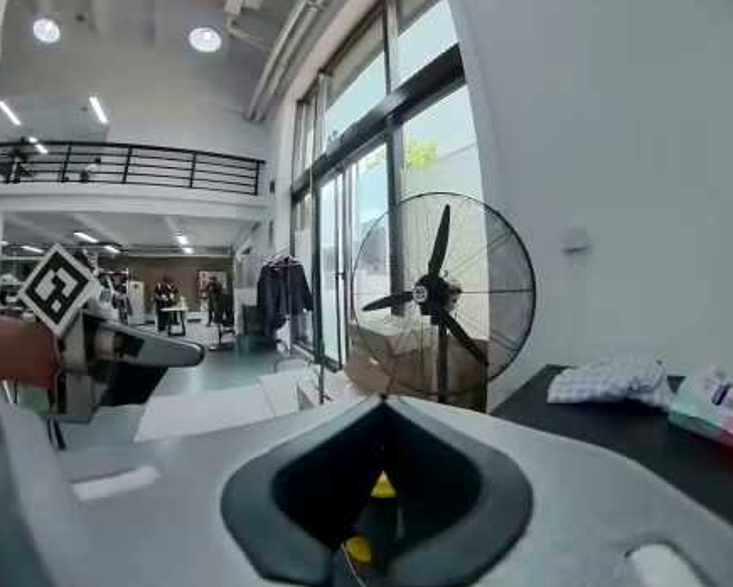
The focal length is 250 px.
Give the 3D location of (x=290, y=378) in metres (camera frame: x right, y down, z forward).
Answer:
(-0.857, 0.962, 2.798)

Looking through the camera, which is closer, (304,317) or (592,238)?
(592,238)

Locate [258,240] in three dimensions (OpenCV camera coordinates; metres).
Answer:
(-2.097, -1.003, 4.710)

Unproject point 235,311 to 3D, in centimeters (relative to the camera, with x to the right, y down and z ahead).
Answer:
(-238.0, 34.2, 440.7)

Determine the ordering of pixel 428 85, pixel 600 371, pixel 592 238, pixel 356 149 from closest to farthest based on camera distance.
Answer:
pixel 600 371 < pixel 592 238 < pixel 428 85 < pixel 356 149

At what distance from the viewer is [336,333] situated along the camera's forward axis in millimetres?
2858

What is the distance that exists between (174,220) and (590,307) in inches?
218.26

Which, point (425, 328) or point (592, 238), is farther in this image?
point (425, 328)

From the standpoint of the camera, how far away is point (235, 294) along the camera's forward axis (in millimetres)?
4308

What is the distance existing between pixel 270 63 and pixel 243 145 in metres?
1.657

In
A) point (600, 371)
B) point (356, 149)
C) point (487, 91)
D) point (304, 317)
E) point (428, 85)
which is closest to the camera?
point (600, 371)

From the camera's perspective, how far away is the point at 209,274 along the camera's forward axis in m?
5.006

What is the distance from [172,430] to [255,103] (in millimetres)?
5088

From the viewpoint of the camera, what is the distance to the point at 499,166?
94.1 cm

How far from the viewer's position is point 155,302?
169.77 inches

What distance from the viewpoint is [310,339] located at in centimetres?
360.5

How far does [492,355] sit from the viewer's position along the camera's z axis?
804 millimetres

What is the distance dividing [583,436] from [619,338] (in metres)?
0.619

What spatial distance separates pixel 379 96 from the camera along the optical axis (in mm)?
2021

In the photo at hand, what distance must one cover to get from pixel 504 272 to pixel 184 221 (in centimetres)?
516.0

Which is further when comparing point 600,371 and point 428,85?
point 428,85

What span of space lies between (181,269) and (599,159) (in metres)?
6.221

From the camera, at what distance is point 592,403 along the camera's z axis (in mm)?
364
